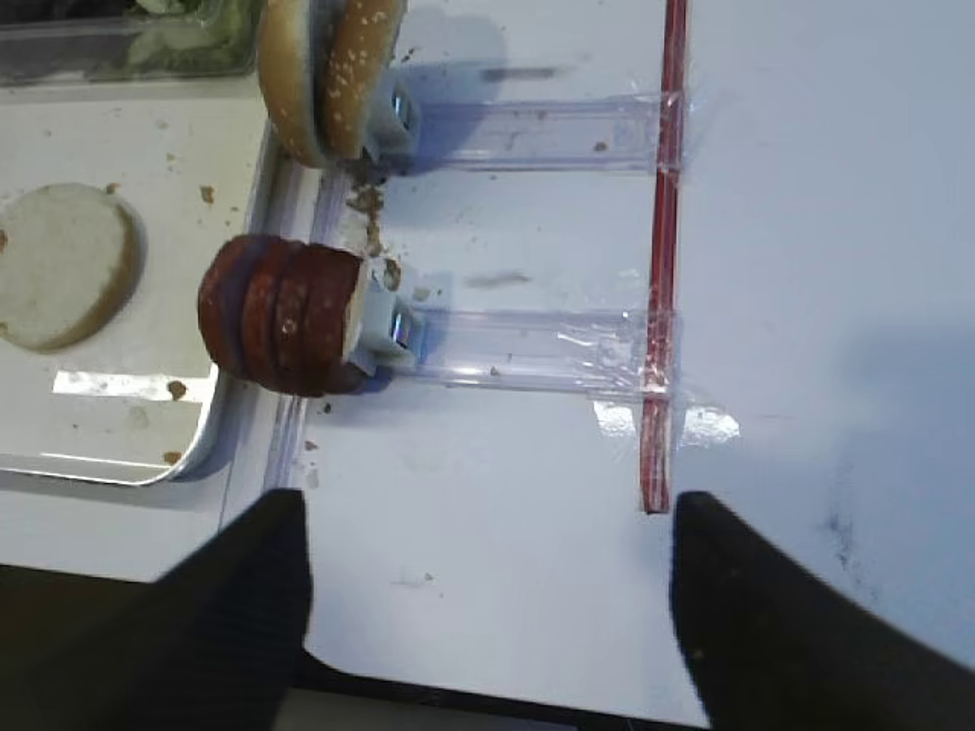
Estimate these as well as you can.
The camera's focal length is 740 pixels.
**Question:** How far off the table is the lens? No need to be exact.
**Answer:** 32 cm

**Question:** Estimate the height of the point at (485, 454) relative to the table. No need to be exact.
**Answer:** 0 cm

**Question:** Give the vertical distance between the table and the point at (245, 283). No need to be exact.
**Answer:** 7 cm

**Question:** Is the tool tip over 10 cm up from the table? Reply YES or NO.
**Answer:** YES

